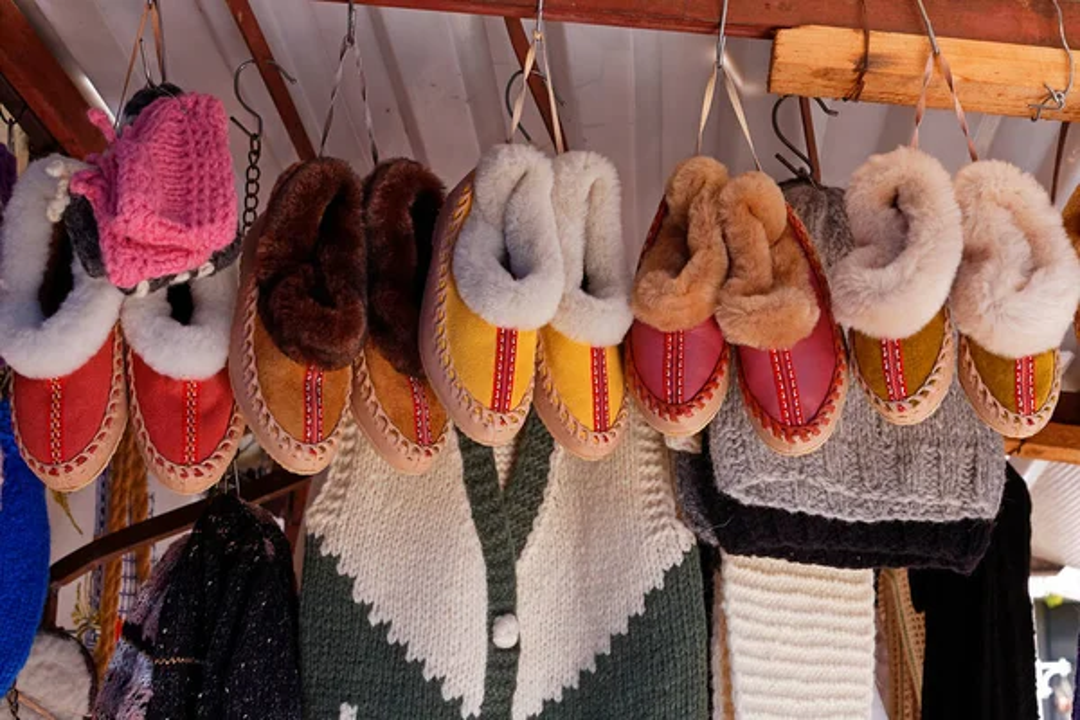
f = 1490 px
Question: What is the depth value of the brown slipper with dark fur near (301, 314) in feet? No need to be exact. Say it as you would aloud.
Answer: Four feet.

Question: Work out how far the yellow slipper with fur trim near (585, 310) is from the camera's viewpoint. (in feet) No need to be exact. Say it as you would aloud.
Answer: Four feet.

Question: the depth at the spot at (29, 517) in feet? No need to be exact. Say it as you would aloud.
Answer: Four feet.

Question: is the camera less than 2 feet away from the dark knitted garment near (821, 531)
(Y/N)
Answer: N.

Question: Let me know whether the spot at (519, 330) is farther from the camera than 2 feet. (Y/N)
Answer: Y.

